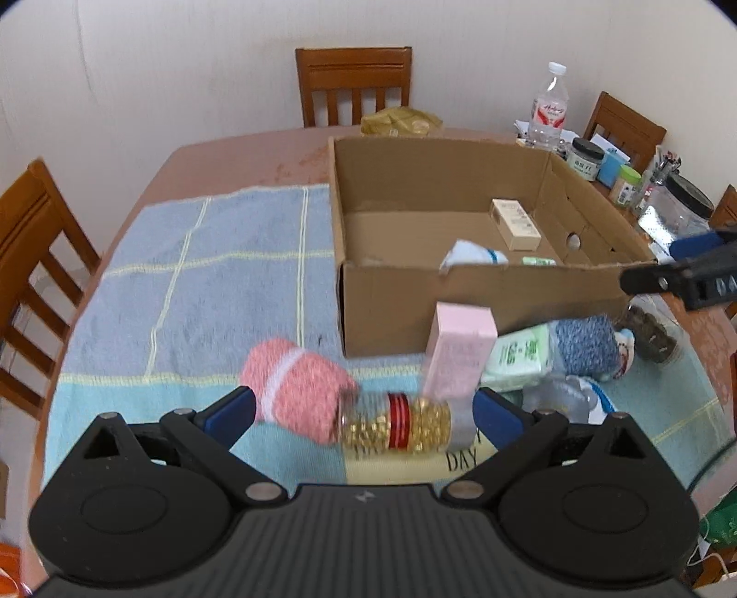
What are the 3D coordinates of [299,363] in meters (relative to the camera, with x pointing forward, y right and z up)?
(0.240, -0.047, -0.038)

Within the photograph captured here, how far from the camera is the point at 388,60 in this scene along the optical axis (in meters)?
0.908

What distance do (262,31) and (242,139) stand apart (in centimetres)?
57.3

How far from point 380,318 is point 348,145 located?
214 millimetres

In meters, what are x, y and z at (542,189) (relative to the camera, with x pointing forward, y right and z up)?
(0.402, 0.243, 0.163)

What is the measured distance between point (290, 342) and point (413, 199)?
0.819 ft

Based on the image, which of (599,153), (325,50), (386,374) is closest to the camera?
(386,374)

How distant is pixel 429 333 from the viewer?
26.1 centimetres

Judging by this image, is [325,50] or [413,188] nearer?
[413,188]

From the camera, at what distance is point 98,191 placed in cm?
104.5

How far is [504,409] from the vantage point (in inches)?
4.38

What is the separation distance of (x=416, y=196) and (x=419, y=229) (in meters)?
0.044

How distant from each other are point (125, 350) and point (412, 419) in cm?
27.1

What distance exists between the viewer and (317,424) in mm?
215

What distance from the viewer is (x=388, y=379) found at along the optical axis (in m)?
0.272

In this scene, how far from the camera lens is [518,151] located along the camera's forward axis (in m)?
0.363

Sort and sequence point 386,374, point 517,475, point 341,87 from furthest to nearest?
point 341,87, point 386,374, point 517,475

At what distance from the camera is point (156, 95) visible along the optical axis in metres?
0.850

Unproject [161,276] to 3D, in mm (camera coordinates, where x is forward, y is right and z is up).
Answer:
(340, -230, 38)

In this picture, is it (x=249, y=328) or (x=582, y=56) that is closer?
(x=249, y=328)

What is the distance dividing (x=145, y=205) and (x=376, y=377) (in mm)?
451

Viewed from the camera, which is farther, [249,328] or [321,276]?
[321,276]

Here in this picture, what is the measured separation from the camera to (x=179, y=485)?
0.055 metres
